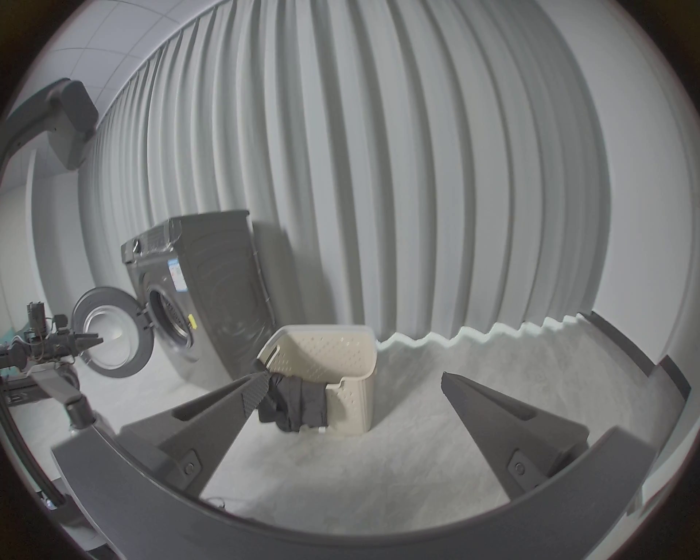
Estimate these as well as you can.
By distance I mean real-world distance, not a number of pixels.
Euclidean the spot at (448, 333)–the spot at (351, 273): 65.7 centimeters
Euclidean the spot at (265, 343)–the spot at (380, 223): 82.2 centimeters
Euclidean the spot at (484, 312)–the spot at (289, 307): 116.0 centimeters
